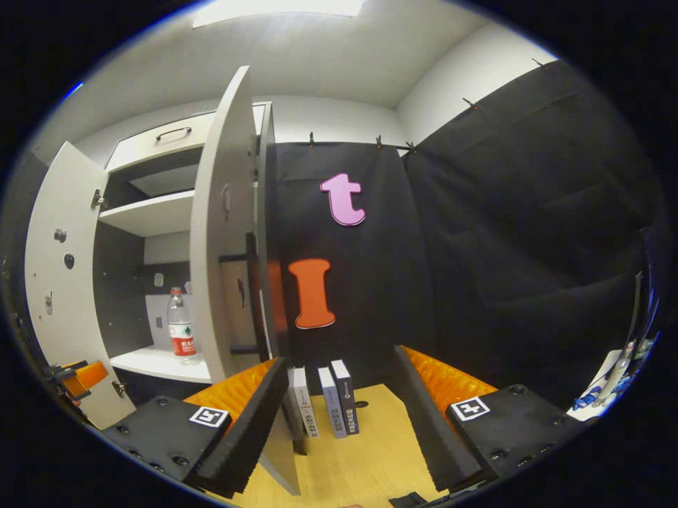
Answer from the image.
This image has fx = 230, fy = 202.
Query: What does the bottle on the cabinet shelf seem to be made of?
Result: It seems to be made of clear plastic.
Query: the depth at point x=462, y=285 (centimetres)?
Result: About 76.9cm
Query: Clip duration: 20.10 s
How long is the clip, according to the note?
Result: 20.10 s
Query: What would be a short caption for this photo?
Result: Gripper facing an open cabinet and books
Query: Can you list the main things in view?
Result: There is an open white cabinet, a plastic bottle, three upright books, two letter shapes, black cloth hangings, a yellowish wooden surface and a gripper's two jaws.
